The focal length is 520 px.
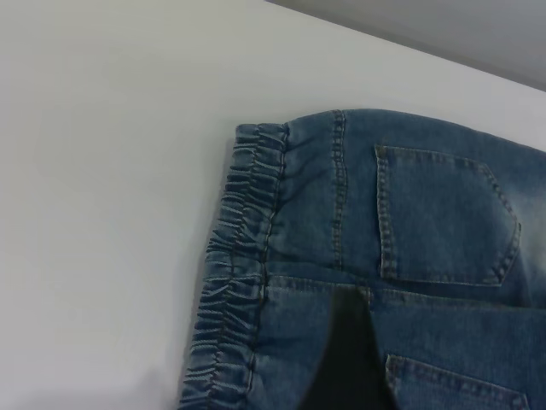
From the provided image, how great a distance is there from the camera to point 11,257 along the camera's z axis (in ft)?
1.125

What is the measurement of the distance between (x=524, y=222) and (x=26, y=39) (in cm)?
44.1

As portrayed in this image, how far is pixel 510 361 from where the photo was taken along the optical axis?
15.62 inches

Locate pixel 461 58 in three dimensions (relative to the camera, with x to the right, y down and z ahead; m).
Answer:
(0.203, -0.170, 0.587)

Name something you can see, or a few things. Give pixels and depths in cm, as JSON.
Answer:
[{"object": "waistband", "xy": [235, 282], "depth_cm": 35.5}]

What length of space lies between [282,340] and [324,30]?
1.004 ft

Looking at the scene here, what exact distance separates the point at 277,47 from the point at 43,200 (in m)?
0.245

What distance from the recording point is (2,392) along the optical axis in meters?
0.312

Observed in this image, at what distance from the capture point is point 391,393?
368 millimetres

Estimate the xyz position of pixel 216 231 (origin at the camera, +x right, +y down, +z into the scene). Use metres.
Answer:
(-0.045, 0.015, 0.373)

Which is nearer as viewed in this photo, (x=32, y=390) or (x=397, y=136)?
(x=32, y=390)

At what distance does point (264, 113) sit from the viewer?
1.466ft

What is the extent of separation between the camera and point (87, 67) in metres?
0.413

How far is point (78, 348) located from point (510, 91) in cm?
47.7

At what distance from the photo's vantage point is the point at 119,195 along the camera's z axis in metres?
0.380

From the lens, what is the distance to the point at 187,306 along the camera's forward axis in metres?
0.363

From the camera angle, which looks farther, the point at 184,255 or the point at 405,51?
the point at 405,51
